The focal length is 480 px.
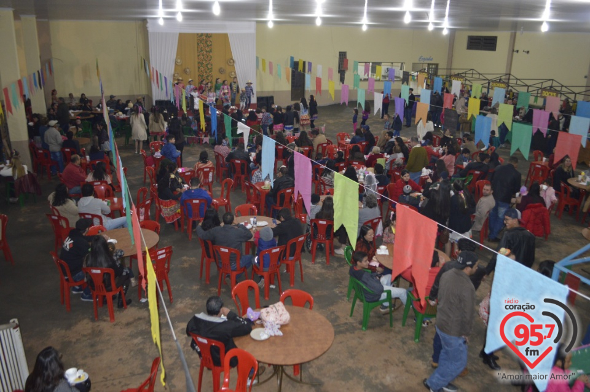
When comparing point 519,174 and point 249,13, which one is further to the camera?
point 249,13

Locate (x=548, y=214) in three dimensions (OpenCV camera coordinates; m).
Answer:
(4.38, 0.31, 8.28)

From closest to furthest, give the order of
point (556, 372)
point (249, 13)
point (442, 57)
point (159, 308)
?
1. point (556, 372)
2. point (159, 308)
3. point (249, 13)
4. point (442, 57)

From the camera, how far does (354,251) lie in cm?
664

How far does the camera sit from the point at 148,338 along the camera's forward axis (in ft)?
19.5

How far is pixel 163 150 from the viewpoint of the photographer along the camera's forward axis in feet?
36.4

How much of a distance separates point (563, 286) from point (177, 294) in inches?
207

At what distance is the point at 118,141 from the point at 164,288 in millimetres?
10700

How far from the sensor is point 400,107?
1289 cm

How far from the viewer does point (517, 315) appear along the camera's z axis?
343 cm

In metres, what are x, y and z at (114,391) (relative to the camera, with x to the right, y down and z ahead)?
(-1.90, 2.06, 5.04)

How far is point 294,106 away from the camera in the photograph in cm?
1697

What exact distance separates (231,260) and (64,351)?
2300 millimetres

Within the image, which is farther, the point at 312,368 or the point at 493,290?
the point at 312,368

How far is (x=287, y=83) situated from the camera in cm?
2259

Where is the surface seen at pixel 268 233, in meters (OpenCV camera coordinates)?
(-0.36, 0.51, 6.62)

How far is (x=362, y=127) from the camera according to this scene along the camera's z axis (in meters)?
13.7

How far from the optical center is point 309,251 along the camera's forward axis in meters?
8.27

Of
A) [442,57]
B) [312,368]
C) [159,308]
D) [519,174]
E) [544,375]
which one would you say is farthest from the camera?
[442,57]

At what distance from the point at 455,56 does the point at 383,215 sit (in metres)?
18.3

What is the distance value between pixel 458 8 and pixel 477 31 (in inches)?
539

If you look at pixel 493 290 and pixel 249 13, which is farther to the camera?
pixel 249 13

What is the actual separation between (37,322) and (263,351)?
11.2 ft
